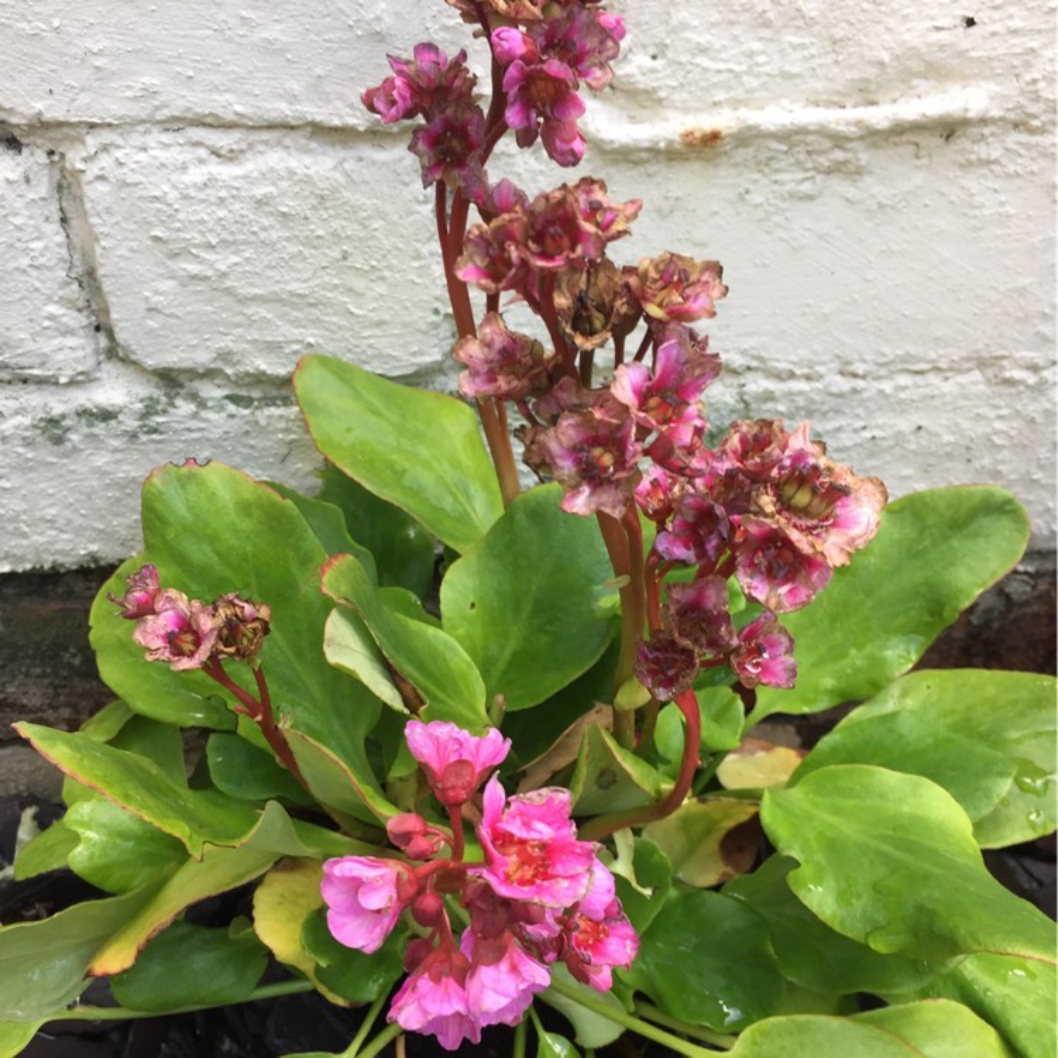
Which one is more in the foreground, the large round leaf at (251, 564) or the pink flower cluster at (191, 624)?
The pink flower cluster.
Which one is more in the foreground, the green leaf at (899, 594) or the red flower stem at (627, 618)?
The red flower stem.
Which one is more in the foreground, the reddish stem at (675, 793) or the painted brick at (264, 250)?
The reddish stem.
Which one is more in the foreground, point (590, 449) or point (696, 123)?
Point (590, 449).
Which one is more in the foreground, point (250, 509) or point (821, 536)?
Point (821, 536).
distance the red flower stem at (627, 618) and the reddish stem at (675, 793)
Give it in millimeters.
About 43 mm.
